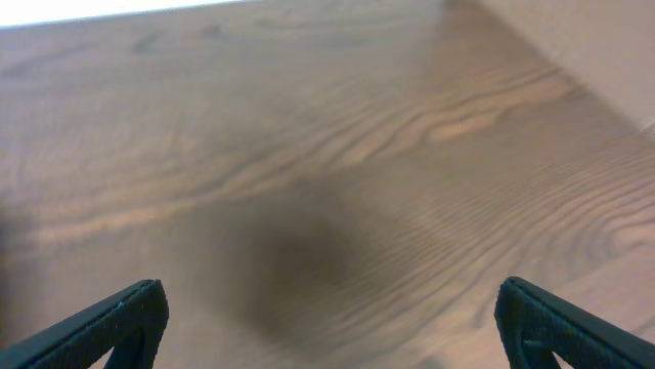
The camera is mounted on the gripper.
depth from camera for the surface at column 74, row 303
(Unit: cm)
Depth: 24.1 centimetres.
depth from camera for the surface at column 349, row 103
(Unit: cm)
Depth: 39.4 centimetres.
depth from camera for the surface at column 367, row 94
(Unit: cm)
Depth: 40.6 centimetres.
